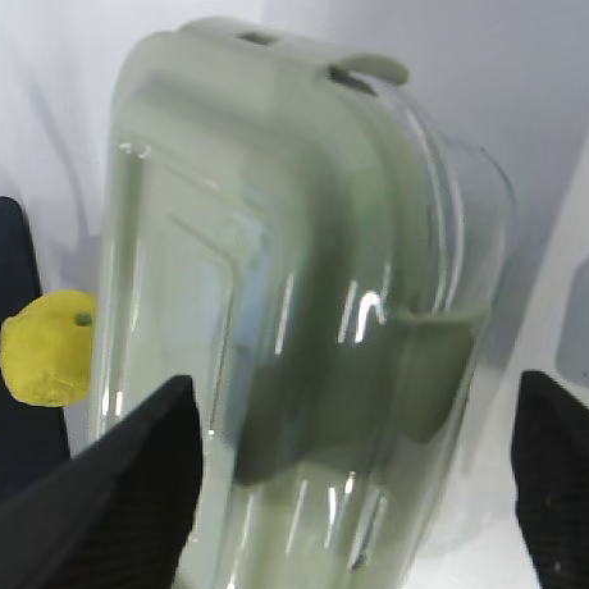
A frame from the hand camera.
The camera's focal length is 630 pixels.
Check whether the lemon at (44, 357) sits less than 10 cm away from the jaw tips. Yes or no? no
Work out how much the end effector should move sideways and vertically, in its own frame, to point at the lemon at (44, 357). 12.7 cm left, 6.5 cm down
